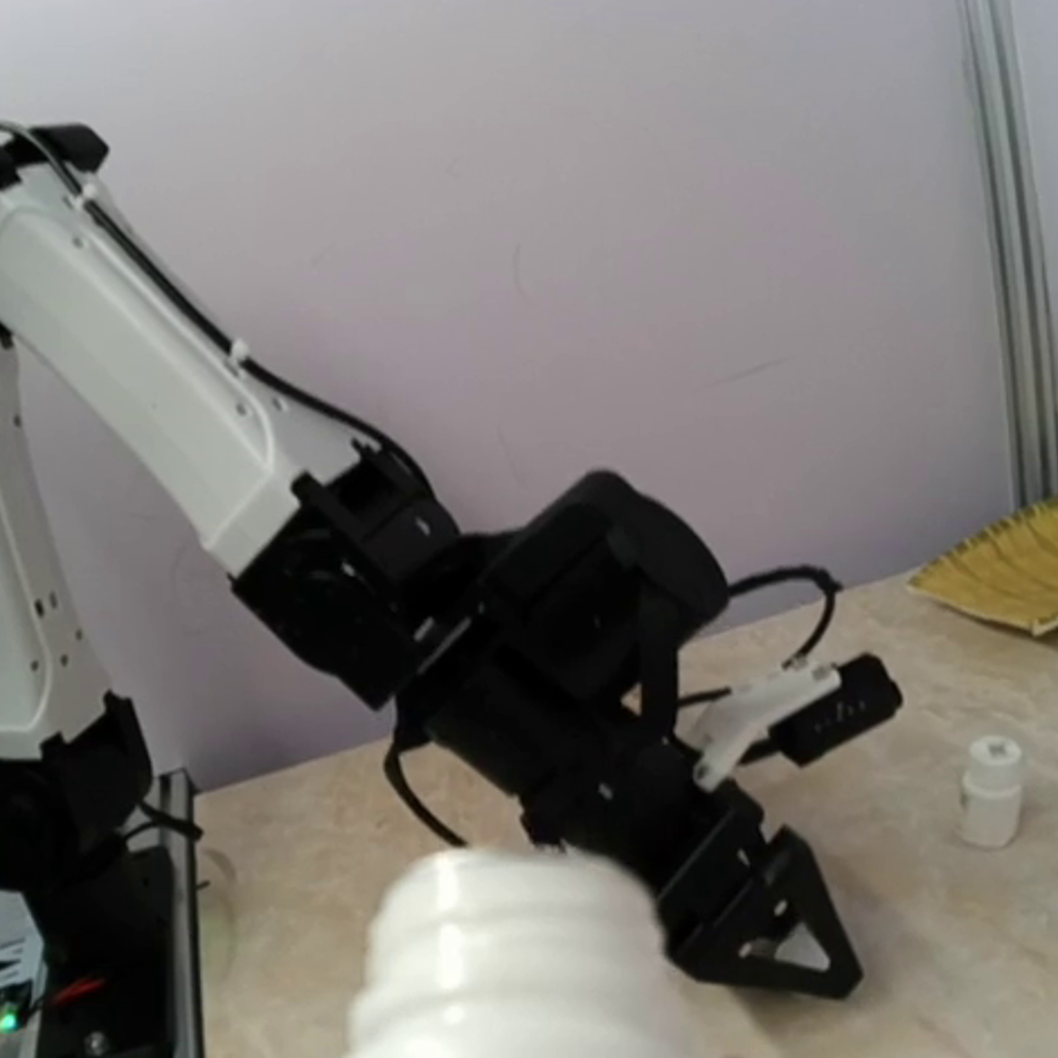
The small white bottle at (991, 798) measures 3 cm across.
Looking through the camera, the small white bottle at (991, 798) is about 52 cm away.
